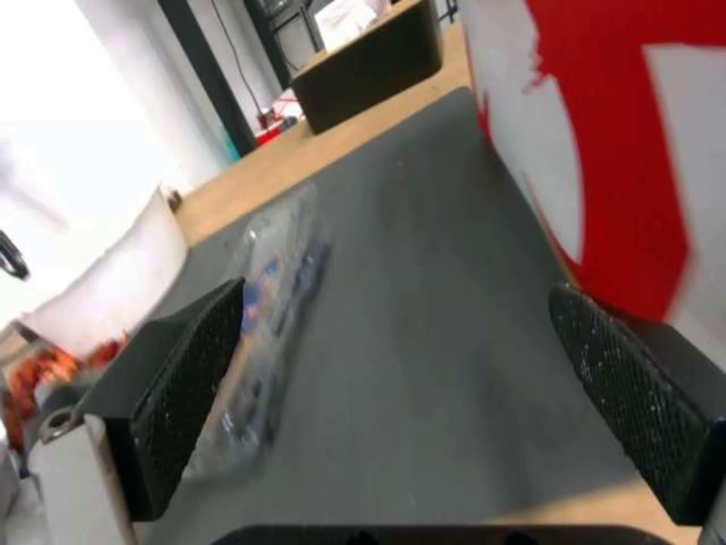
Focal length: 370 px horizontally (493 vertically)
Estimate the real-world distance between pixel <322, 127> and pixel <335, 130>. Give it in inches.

about 1.2 in

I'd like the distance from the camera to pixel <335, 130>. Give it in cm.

about 58.5 cm

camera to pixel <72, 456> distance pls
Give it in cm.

about 6.2 cm

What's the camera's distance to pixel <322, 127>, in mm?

about 602 mm

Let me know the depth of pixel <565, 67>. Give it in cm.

about 12.2 cm

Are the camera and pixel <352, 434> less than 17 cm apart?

no

